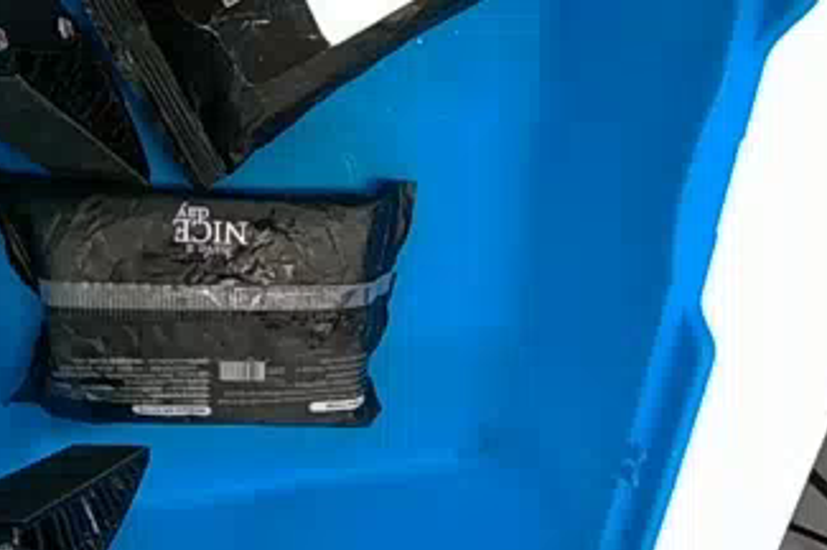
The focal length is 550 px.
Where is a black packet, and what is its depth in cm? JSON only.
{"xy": [217, 294], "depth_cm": 17.0}
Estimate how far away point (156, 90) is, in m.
0.156
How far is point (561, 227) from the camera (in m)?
0.197
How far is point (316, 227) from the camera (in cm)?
16.9
